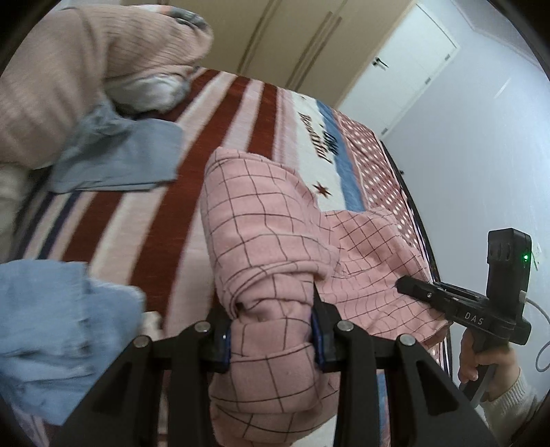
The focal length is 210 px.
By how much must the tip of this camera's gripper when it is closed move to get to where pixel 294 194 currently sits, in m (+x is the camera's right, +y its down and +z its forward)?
(0.014, -0.059, 0.004)

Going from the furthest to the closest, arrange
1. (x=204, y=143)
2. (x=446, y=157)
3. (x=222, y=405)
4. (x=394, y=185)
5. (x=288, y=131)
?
(x=446, y=157), (x=394, y=185), (x=288, y=131), (x=204, y=143), (x=222, y=405)

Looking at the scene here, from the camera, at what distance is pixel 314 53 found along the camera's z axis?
1.184 metres

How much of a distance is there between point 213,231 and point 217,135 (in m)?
0.481

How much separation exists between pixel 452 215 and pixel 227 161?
6.824 ft

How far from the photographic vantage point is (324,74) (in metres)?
1.343

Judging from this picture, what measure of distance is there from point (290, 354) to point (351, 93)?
265.0 centimetres

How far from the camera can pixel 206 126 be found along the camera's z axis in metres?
0.508

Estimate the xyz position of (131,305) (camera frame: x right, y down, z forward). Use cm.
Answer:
(-17.3, 9.0, 20.4)

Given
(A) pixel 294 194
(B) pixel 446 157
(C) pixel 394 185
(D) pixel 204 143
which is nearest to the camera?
(A) pixel 294 194

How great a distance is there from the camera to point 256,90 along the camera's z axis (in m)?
0.739

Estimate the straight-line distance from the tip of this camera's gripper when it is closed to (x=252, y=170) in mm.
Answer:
76

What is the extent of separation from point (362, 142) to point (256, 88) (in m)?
0.525

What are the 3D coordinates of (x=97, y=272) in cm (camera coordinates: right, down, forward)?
(-27.9, 6.5, 24.2)

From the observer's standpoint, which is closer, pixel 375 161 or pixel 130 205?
pixel 130 205

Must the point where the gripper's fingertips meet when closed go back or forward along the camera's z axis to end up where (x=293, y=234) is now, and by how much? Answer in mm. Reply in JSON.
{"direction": "back", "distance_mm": 22}

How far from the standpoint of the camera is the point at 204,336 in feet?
0.244

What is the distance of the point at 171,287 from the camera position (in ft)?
0.931

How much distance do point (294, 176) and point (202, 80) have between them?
2.667ft

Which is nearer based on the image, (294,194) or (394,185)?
(294,194)

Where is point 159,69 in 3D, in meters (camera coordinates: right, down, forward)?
(-0.286, -0.405, 0.353)

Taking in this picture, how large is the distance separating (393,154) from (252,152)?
2.433m

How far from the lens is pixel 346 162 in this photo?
2.220ft

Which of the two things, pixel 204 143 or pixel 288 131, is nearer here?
pixel 204 143

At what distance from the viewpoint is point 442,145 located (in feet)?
4.936

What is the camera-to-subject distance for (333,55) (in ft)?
3.881

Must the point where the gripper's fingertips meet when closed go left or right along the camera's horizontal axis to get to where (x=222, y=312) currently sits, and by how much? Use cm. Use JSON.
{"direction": "left", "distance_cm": 2.4}
